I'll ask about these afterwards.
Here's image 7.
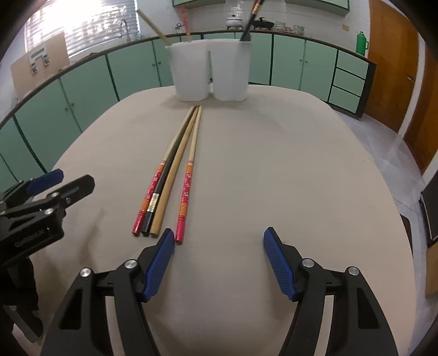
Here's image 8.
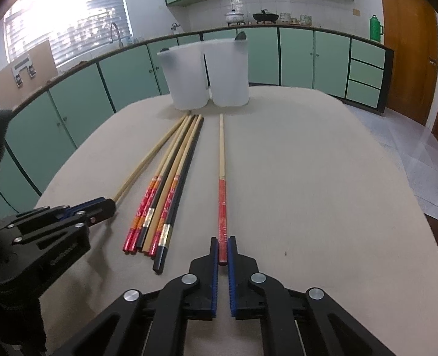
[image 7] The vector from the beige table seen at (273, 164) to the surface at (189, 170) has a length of 8.6 centimetres.
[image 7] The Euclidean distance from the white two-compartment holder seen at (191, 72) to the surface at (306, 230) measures 29.0 centimetres.
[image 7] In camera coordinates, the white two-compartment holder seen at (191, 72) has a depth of 24.3 centimetres.
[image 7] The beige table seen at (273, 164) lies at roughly 16.8 centimetres from the camera.
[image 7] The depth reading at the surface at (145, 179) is 16.3 centimetres.
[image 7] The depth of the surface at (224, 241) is 11.9 centimetres.
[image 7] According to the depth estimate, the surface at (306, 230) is 11.9 centimetres from the camera.
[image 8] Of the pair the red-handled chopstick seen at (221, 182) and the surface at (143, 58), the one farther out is the surface at (143, 58).
